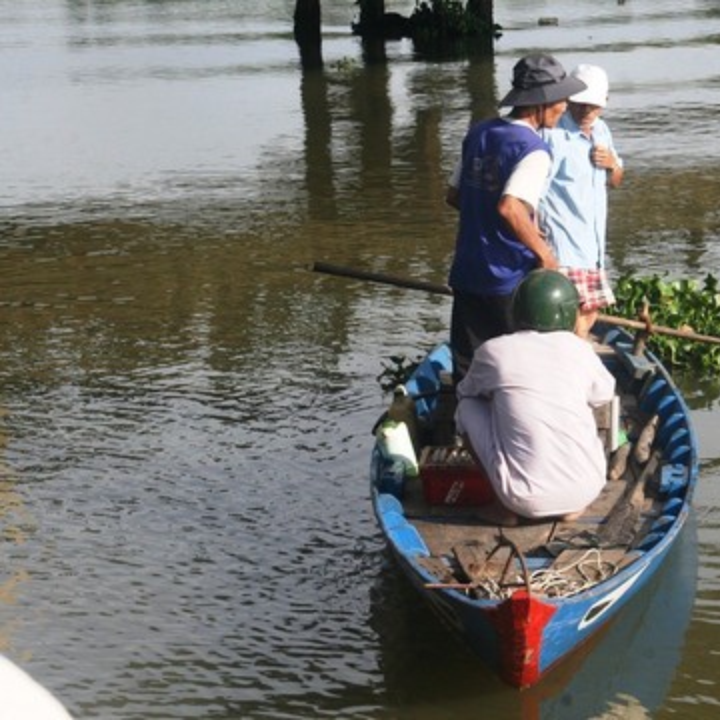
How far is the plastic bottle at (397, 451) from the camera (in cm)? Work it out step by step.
Endpoints: (390, 420), (407, 475)
Real span: about 24.4 cm
Span in pixels = sqrt((407 - 390)^2 + (475 - 420)^2) = 58 px
Focal length: about 2870 px
Depth = focal length * real span / span in pixels = 2870 * 24.4 / 58 = 1207.4 cm
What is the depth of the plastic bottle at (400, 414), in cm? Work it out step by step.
Endpoints: (398, 386), (415, 444)
Real span: about 27.1 cm
Span in pixels = sqrt((415 - 398)^2 + (444 - 386)^2) = 60 px
Depth = focal length * real span / span in pixels = 2870 * 27.1 / 60 = 1296.3 cm
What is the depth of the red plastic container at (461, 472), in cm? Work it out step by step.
Endpoints: (422, 492), (494, 493)
Real span: about 28.4 cm
Span in pixels = sqrt((494 - 422)^2 + (493 - 492)^2) = 72 px
Depth = focal length * real span / span in pixels = 2870 * 28.4 / 72 = 1132.1 cm
